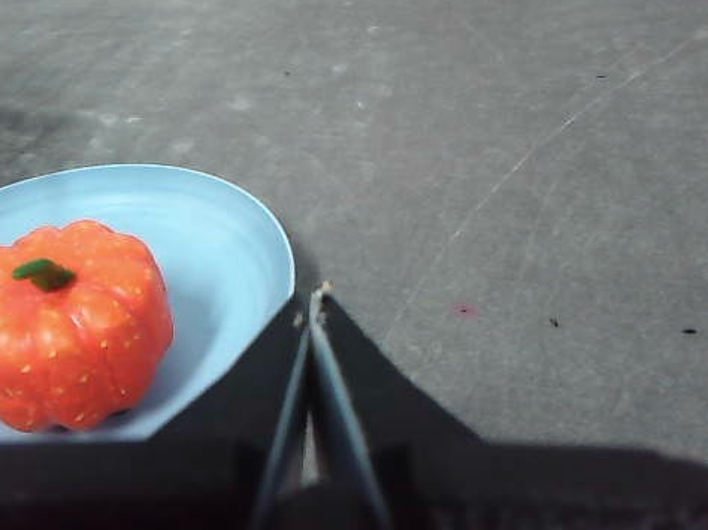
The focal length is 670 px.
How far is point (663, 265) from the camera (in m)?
0.31
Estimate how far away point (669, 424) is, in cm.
24.0
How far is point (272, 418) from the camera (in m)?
0.08
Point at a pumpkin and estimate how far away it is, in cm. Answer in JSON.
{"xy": [57, 326], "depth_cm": 22.6}
